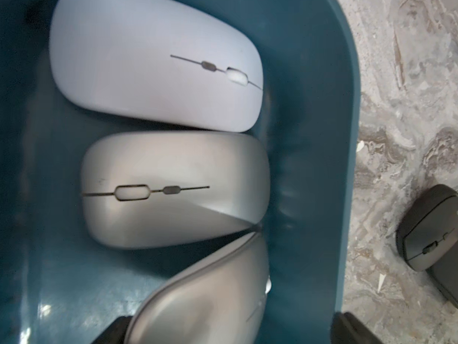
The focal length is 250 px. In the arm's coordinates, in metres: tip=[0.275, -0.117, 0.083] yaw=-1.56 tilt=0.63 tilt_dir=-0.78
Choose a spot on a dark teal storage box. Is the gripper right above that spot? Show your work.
Dark teal storage box: pixel (7, 289)
Going straight down, the gripper lands at: (184, 263)
Offset right in the picture ≈ -0.084 m
Offset up in the picture ≈ 0.004 m
Picture right, in the arm's axes = (cos(yaw), sin(yaw)) = (cos(-1.56), sin(-1.56)) = (0.011, -1.000)
Picture up, in the arm's axes = (-sin(yaw), cos(yaw)) = (1.000, 0.011)
Move = offset right × picture right + offset up × picture up = -0.084 × (0.011, -1.000) + 0.004 × (1.000, 0.011) = (0.003, 0.084) m
New position = tip + move = (0.275, -0.117) + (0.003, 0.084) = (0.278, -0.033) m
Distance to move = √(0.003² + 0.084²) = 0.084 m
Lined up (within 0.02 m)? 0.084 ≥ 0.02, so no
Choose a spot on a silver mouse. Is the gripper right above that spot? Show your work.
Silver mouse: pixel (175, 187)
Going straight down, the gripper lands at: (184, 263)
Offset right in the picture ≈ -0.012 m
Offset up in the picture ≈ 0.046 m
Picture right, in the arm's axes = (cos(yaw), sin(yaw)) = (cos(-1.56), sin(-1.56)) = (0.011, -1.000)
Picture up, in the arm's axes = (-sin(yaw), cos(yaw)) = (1.000, 0.011)
Move = offset right × picture right + offset up × picture up = -0.012 × (0.011, -1.000) + 0.046 × (1.000, 0.011) = (0.046, 0.013) m
New position = tip + move = (0.275, -0.117) + (0.046, 0.013) = (0.321, -0.104) m
Distance to move = √(0.046² + 0.013²) = 0.048 m
Lined up (within 0.02 m)? 0.048 ≥ 0.02, so no
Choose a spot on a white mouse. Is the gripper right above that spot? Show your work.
White mouse: pixel (145, 59)
Going straight down, the gripper lands at: (184, 263)
Offset right in the picture ≈ -0.024 m
Offset up in the picture ≈ 0.103 m
Picture right, in the arm's axes = (cos(yaw), sin(yaw)) = (cos(-1.56), sin(-1.56)) = (0.011, -1.000)
Picture up, in the arm's axes = (-sin(yaw), cos(yaw)) = (1.000, 0.011)
Move = offset right × picture right + offset up × picture up = -0.024 × (0.011, -1.000) + 0.103 × (1.000, 0.011) = (0.103, 0.025) m
New position = tip + move = (0.275, -0.117) + (0.103, 0.025) = (0.378, -0.092) m
Distance to move = √(0.103² + 0.025²) = 0.106 m
Lined up (within 0.02 m)? 0.106 ≥ 0.02, so no
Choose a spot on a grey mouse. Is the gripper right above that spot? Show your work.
Grey mouse: pixel (432, 226)
Going straight down, the gripper lands at: (184, 263)
Offset right in the picture ≈ 0.242 m
Offset up in the picture ≈ 0.000 m
Picture right, in the arm's axes = (cos(yaw), sin(yaw)) = (cos(-1.56), sin(-1.56)) = (0.011, -1.000)
Picture up, in the arm's axes = (-sin(yaw), cos(yaw)) = (1.000, 0.011)
Move = offset right × picture right + offset up × picture up = 0.242 × (0.011, -1.000) + 0.000 × (1.000, 0.011) = (0.003, -0.242) m
New position = tip + move = (0.275, -0.117) + (0.003, -0.242) = (0.278, -0.359) m
Distance to move = √(0.003² + (-0.242)²) = 0.242 m
Lined up (within 0.02 m)? 0.242 ≥ 0.02, so no
